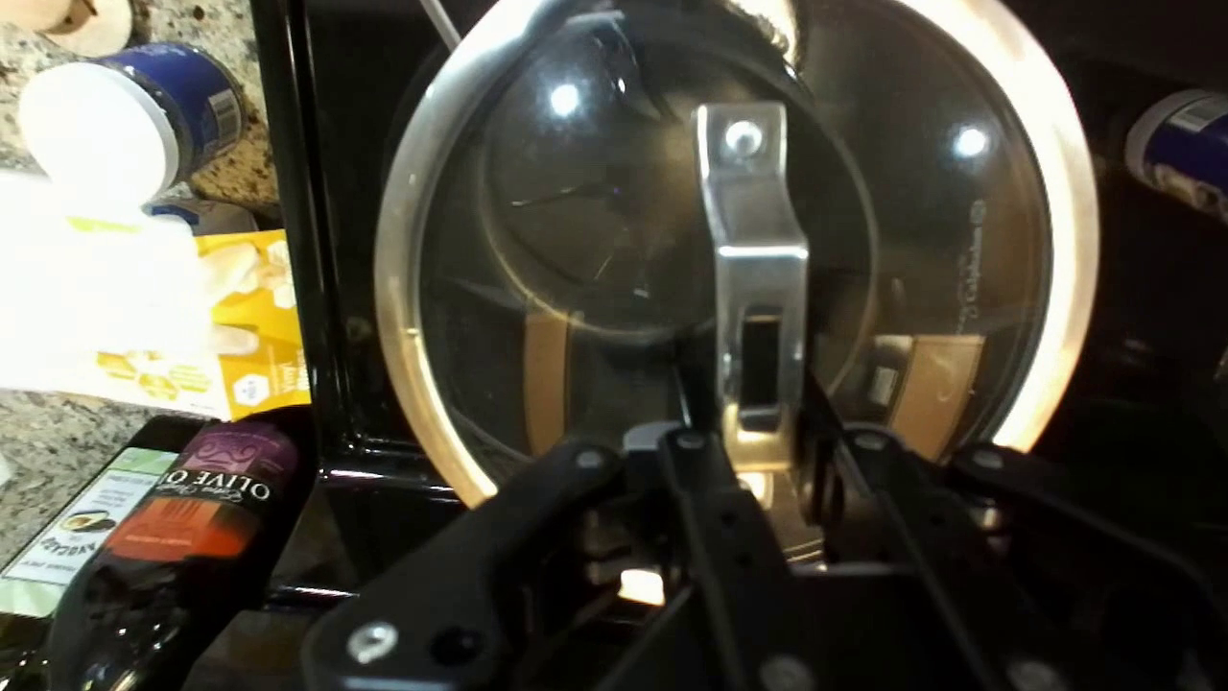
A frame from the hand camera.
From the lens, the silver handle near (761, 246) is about 12.7 centimeters away.
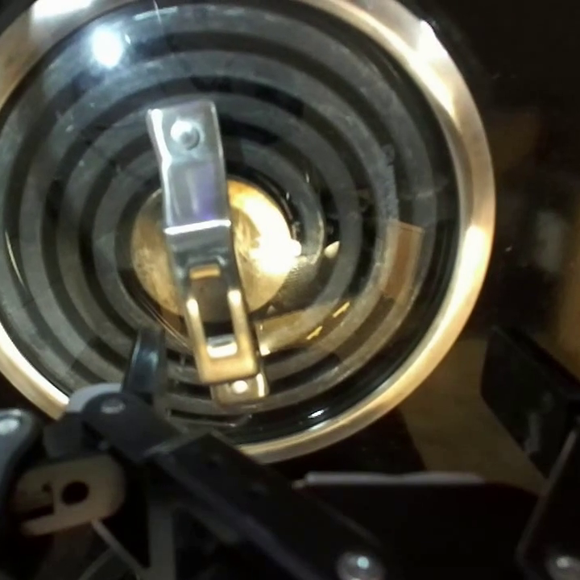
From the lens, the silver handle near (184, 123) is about 16.3 centimeters away.
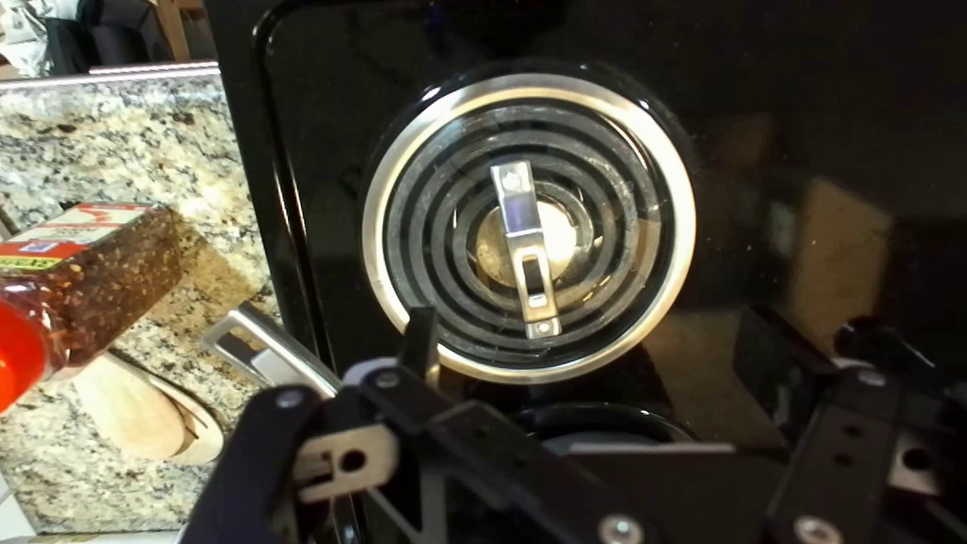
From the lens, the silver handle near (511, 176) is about 26.9 centimeters away.
